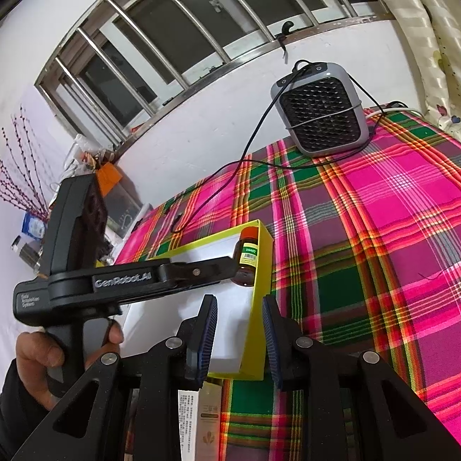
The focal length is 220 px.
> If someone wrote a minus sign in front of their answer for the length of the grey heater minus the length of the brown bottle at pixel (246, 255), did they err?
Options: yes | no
yes
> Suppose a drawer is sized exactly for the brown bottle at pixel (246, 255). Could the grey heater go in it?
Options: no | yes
no
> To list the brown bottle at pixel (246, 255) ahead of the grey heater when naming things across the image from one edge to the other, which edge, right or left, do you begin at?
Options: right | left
left
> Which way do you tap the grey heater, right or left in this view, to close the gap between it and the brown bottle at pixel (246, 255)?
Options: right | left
left
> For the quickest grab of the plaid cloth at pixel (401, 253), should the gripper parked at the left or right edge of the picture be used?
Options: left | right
right
